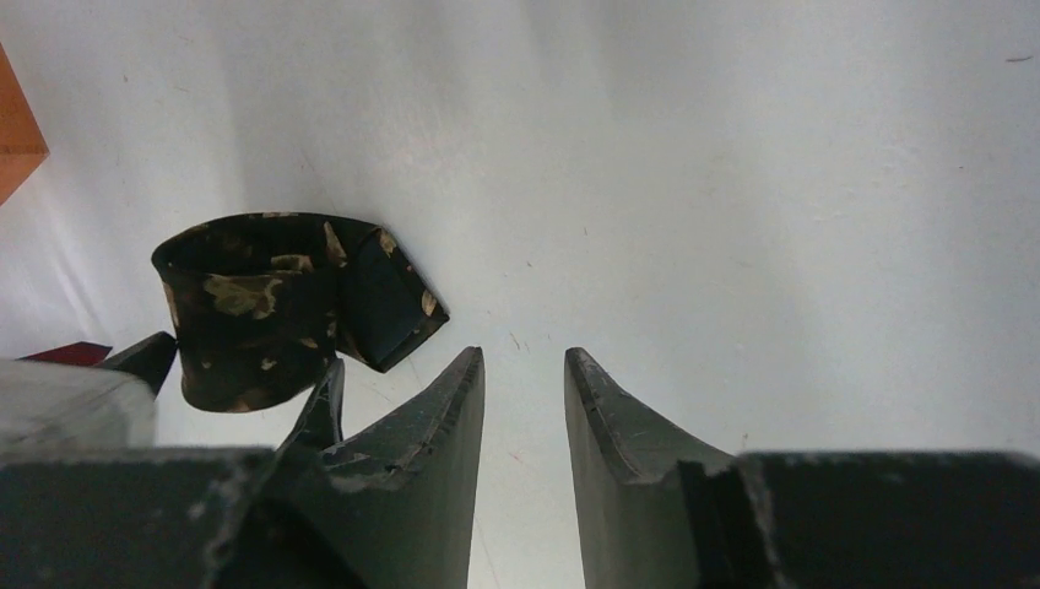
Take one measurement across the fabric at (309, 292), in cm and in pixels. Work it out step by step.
Actual size ≈ 10.7 cm
Opposite edges: (176, 333), (409, 262)
Size in the image = √((409 - 176)² + (333 - 262)²) = 244 px
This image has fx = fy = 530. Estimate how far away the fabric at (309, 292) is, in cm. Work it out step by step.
Depth = focal length · actual size / size in the image = 530 · 10.7 / 244 = 23.2 cm
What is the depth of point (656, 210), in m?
0.201
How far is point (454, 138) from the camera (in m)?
0.234
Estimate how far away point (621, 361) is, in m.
0.224
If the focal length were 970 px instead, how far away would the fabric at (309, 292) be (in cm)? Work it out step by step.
Depth = focal length · actual size / size in the image = 970 · 10.7 / 244 = 42.5 cm
